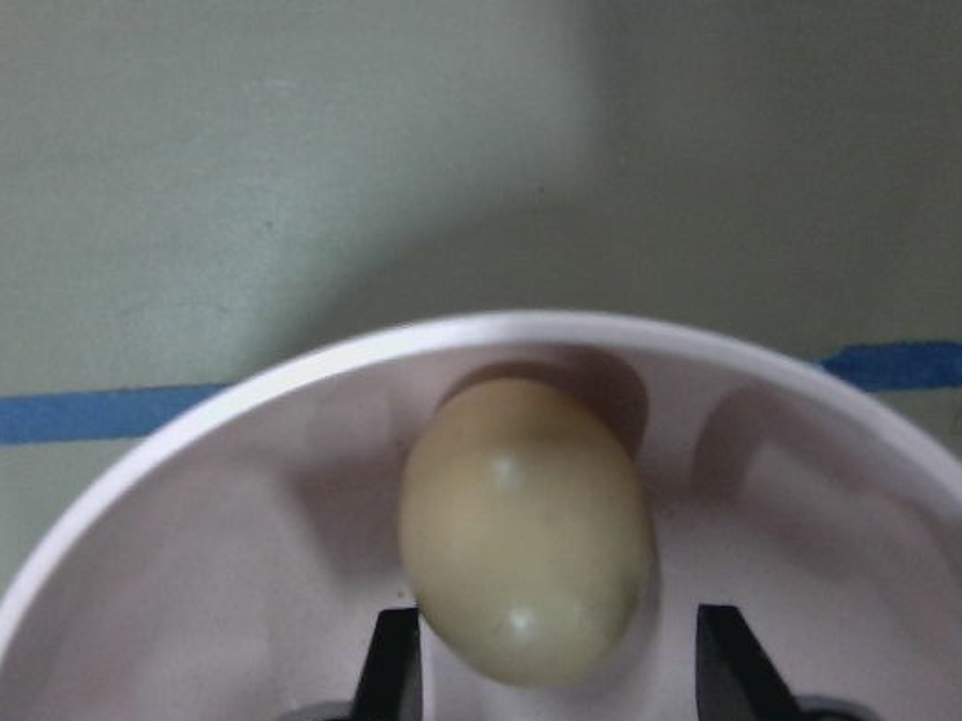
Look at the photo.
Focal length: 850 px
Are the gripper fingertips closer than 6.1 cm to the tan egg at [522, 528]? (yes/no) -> Yes
